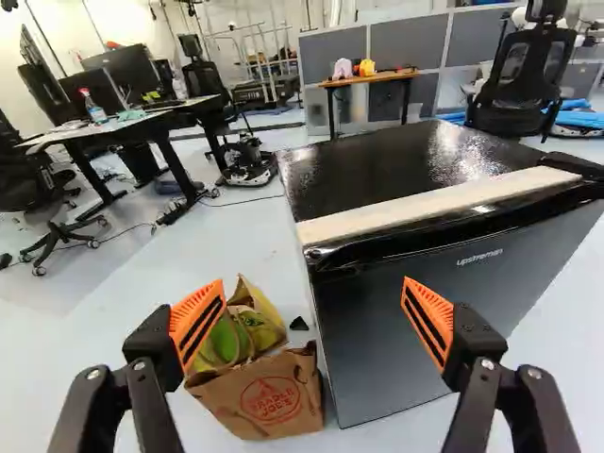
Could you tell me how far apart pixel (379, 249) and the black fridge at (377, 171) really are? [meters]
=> 0.190 metres
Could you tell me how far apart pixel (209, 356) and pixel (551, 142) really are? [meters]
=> 3.433 metres
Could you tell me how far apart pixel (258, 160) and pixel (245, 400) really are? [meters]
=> 2.076 metres
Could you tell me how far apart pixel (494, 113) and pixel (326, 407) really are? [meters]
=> 2.072 metres
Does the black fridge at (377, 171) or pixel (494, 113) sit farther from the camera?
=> pixel (494, 113)
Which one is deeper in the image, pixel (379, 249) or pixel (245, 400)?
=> pixel (245, 400)
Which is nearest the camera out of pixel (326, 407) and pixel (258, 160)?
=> pixel (326, 407)
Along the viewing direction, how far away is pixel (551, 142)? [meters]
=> 2.208 metres
